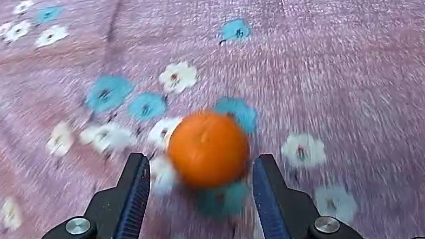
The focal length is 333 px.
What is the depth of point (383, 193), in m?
0.12
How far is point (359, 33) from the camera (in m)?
0.18
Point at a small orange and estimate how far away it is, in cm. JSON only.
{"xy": [209, 149], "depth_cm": 13.0}
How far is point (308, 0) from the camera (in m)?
0.20
